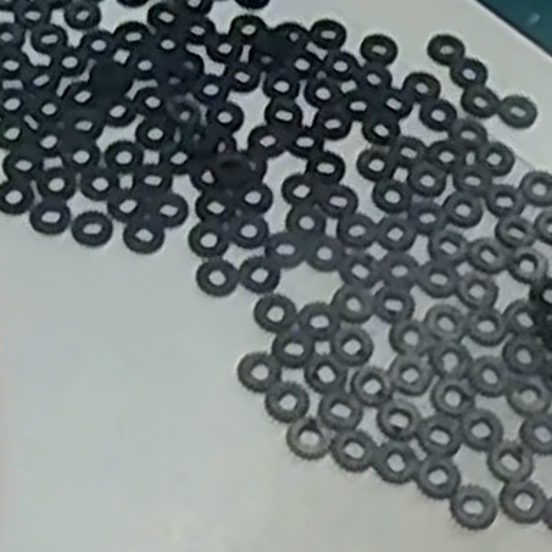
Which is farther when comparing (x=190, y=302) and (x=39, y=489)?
(x=190, y=302)

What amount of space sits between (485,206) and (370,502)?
3.54 inches

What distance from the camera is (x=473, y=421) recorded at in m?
0.260

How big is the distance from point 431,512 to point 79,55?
0.159 meters

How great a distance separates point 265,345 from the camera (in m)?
0.265

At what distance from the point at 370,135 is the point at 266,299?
0.197ft

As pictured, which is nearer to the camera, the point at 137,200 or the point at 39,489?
the point at 39,489

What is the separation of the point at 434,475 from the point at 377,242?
0.065 metres

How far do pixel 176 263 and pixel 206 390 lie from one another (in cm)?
3.6

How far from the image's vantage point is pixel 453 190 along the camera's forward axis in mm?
293

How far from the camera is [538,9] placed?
332 mm

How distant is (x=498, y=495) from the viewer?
25.0 centimetres

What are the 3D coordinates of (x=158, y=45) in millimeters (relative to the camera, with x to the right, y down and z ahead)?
(-33, -65, 310)

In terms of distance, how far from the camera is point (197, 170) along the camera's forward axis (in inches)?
11.40

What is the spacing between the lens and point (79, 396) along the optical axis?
0.840 ft

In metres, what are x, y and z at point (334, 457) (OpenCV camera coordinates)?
(0.014, 0.043, 0.252)

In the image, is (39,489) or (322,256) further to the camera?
(322,256)

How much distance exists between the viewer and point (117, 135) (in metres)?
0.293

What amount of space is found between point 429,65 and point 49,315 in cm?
13.1

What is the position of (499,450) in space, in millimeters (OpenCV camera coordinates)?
(53, 41, 256)

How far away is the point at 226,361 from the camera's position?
0.859ft
